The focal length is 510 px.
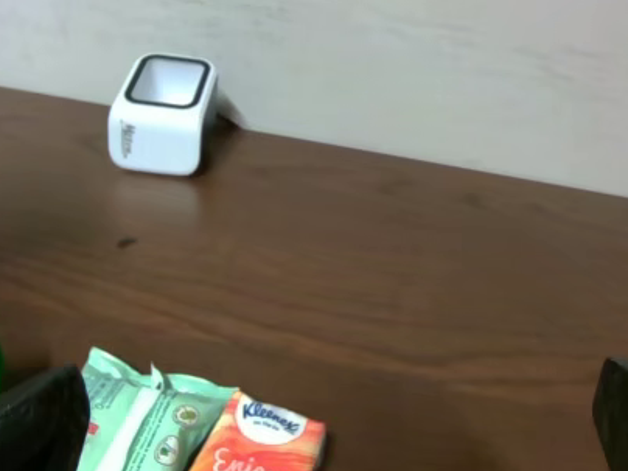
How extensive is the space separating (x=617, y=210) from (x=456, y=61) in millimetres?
248

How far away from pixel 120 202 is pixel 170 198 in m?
0.043

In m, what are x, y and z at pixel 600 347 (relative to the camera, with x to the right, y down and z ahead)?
(0.207, 0.081, 0.357)

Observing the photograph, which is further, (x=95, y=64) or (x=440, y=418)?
(x=95, y=64)

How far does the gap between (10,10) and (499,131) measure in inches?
22.98

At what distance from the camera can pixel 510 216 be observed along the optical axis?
0.507m

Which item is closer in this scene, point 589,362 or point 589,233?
point 589,362

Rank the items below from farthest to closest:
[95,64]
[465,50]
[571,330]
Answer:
[95,64] → [465,50] → [571,330]

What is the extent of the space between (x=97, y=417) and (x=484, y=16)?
0.487 meters

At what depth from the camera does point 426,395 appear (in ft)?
1.006

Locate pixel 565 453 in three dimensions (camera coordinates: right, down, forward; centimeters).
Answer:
(14.2, 12.3, 28.2)

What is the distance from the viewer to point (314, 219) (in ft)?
1.508

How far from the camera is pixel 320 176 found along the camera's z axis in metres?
0.537

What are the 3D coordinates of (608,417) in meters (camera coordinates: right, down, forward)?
(0.054, 0.033, 0.090)

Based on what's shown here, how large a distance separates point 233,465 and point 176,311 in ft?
0.474

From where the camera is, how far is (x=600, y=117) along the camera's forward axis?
1.732 feet

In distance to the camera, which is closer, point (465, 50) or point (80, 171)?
point (80, 171)

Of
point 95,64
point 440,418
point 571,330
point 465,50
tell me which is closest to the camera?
point 440,418

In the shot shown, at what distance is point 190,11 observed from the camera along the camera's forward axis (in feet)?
1.818

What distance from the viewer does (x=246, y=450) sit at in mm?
228

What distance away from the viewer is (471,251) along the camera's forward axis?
445 millimetres

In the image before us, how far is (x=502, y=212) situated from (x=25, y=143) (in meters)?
0.495

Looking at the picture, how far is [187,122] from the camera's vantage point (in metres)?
0.470
